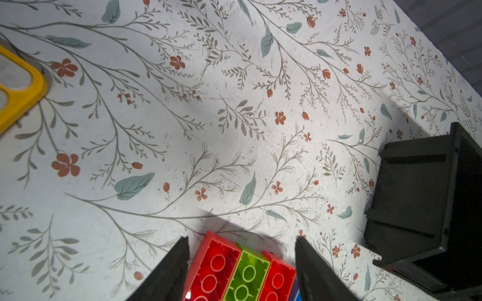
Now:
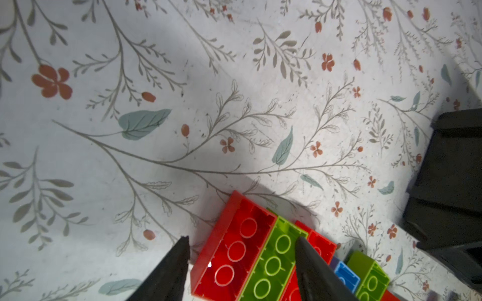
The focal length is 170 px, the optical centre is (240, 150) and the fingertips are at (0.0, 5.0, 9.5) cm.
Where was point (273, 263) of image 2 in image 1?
[241, 291]
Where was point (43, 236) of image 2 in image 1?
[53, 286]
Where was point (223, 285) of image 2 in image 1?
out of view
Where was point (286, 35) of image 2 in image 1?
[244, 103]
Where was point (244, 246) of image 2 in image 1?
[215, 279]
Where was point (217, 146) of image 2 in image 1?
[192, 196]
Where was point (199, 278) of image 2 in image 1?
out of view
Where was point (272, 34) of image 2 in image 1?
[232, 104]
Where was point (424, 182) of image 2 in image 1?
[379, 204]
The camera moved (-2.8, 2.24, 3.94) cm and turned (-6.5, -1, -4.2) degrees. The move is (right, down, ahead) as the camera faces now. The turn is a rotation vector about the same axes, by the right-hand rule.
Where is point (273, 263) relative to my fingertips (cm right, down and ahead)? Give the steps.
Match in image 1: (241, 291)
Lens distortion: small
Corrected for the turn = (241, 291) rotated by (6.5, 1, 4.2) degrees = (235, 261)
Shift in x = 235 - 273 = -38 px
Pixels from centre = 235 - 240 = -5 px
Depth = (focal length * move right - pixels from centre * move ahead) / shift = (170 * (-2.8) - (-5) * 3.94) / (-38) = (-476 - (-19.7)) / (-38) = -456.3 / (-38) = 12.0 cm
Right of the camera: about 2.3 cm
Down from the camera: about 7.6 cm
From the fingertips = (right, down, depth) - fingertips = (2.3, 7.6, 12.0) - (0.0, 5.0, 9.5) = (2.3, 2.6, 2.5) cm
If I closed now, would that point be between the fingertips? no
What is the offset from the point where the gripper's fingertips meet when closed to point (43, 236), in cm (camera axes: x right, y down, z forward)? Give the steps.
Match in image 1: (53, 286)
Lens distortion: small
Corrected for the turn = (53, 286) rotated by (6.5, 1, 4.2) degrees = (65, 243)
Shift in x = 65 - 43 = 22 px
Pixels from centre = 65 - 240 = -175 px
Depth = (focal length * move right - pixels from centre * move ahead) / shift = (170 * (-2.8) - (-175) * 3.94) / 22 = (-476 - (-689.5)) / 22 = 213.5 / 22 = 9.7 cm
Right of the camera: about -11.4 cm
Down from the camera: about 4.7 cm
From the fingertips = (right, down, depth) - fingertips = (-11.4, 4.7, 9.7) - (0.0, 5.0, 9.5) = (-11.4, -0.3, 0.2) cm
If I closed now, would that point be between the fingertips? no
